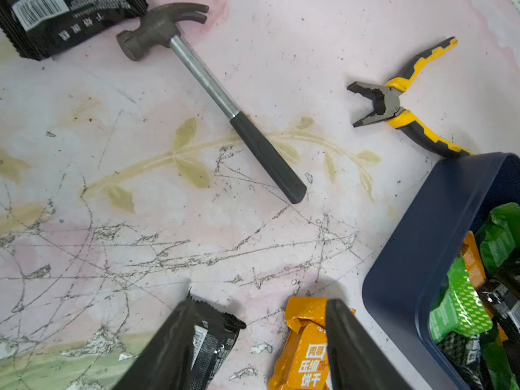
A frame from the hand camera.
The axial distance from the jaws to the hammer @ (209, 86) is 12.9 centimeters.
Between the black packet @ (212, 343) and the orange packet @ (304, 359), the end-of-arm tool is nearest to the black packet.
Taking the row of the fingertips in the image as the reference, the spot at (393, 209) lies above it.
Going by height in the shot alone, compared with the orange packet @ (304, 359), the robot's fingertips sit higher.
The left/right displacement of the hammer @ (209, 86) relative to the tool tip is 3.7 centimeters left.
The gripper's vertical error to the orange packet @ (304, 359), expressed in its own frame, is 10.6 centimeters down.
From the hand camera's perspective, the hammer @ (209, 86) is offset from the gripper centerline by 5.5 centimeters up.
